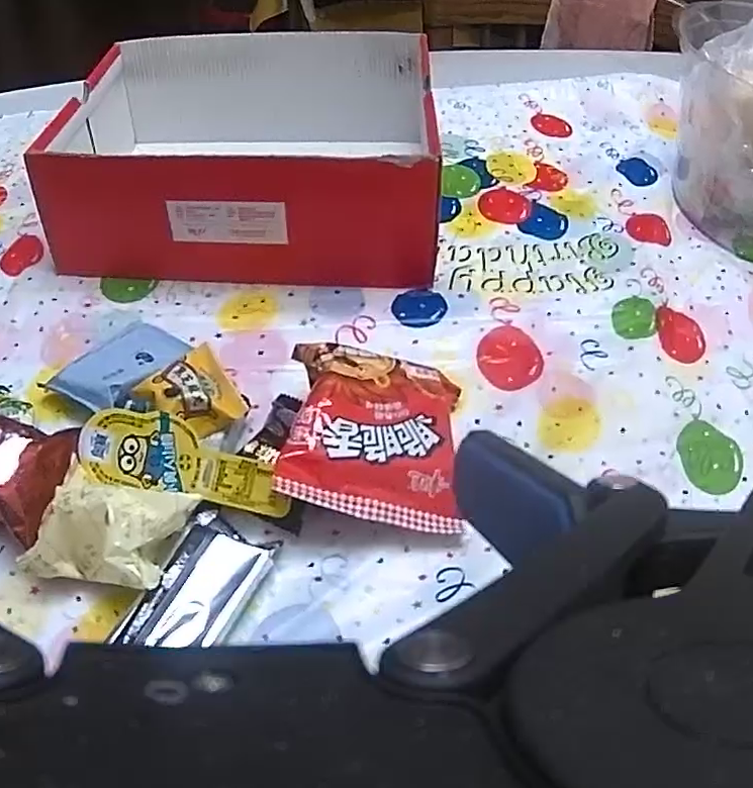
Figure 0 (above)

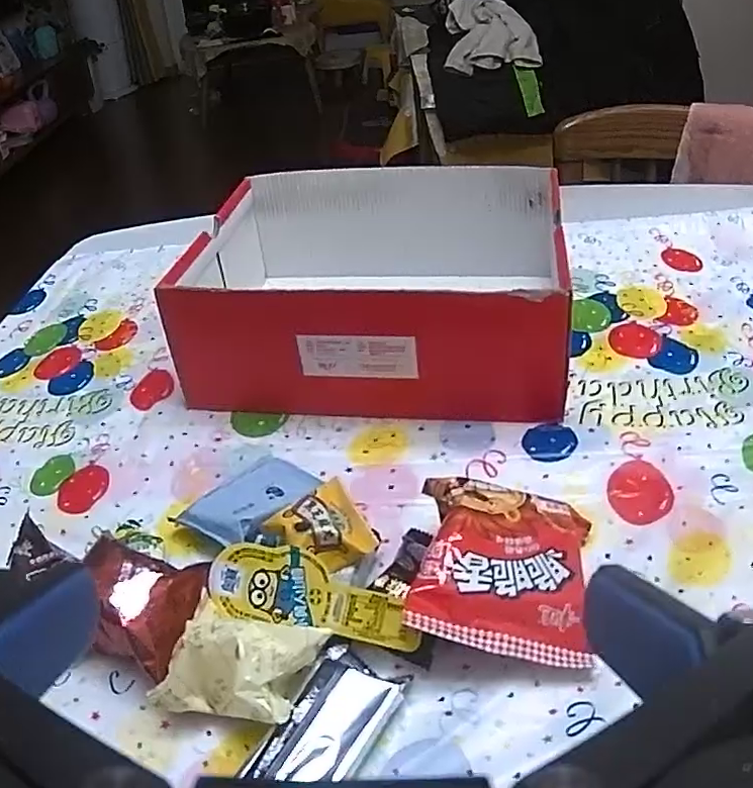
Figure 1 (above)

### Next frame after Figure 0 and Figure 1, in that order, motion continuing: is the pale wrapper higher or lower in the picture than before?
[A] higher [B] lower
B

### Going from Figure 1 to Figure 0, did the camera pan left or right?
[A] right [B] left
A

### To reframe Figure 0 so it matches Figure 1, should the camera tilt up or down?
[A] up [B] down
A

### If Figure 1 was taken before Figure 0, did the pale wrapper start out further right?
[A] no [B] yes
B

